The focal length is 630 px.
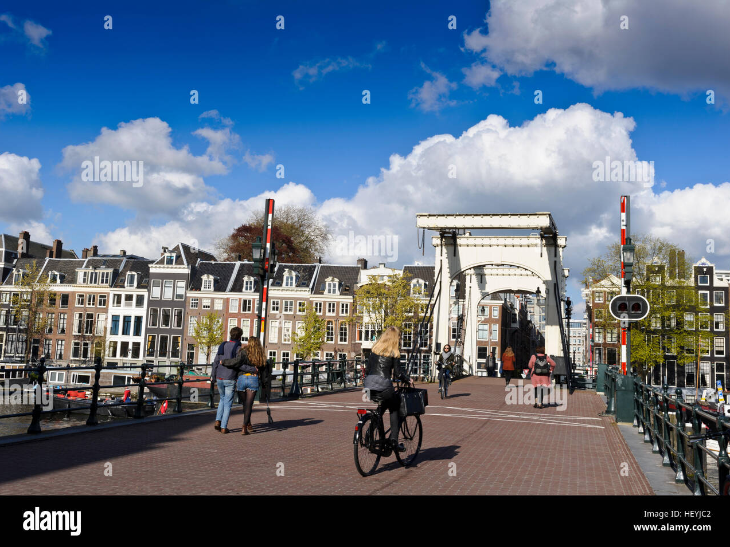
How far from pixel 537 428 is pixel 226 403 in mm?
6171

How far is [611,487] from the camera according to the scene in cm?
698

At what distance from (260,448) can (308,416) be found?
14.2 ft

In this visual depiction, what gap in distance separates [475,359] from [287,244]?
97.4 ft

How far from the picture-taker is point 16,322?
60.3 m

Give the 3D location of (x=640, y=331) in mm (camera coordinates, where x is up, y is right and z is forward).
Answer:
(-3882, 18489, 42160)

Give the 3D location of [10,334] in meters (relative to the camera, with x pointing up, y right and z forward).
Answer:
(-5.82, -33.95, 60.45)

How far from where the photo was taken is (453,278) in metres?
28.1

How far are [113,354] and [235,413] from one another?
50.3 metres

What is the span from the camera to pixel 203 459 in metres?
7.78

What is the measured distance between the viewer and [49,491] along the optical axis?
5865 mm

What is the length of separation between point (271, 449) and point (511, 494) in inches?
143

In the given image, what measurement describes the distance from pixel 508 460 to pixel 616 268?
118ft

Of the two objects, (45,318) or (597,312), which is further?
(45,318)

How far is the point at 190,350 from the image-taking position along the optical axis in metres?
57.6

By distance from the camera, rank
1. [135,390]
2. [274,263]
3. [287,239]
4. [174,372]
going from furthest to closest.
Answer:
[287,239]
[174,372]
[135,390]
[274,263]

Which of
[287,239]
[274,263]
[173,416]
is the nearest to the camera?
[173,416]

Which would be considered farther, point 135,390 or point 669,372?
point 669,372

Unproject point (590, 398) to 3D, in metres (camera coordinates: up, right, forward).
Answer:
(-4.17, 7.52, 20.99)

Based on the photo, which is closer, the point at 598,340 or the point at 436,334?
the point at 436,334

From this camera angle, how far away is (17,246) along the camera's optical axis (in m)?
66.5

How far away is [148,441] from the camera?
9.11 meters

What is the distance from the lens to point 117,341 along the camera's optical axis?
59012 millimetres
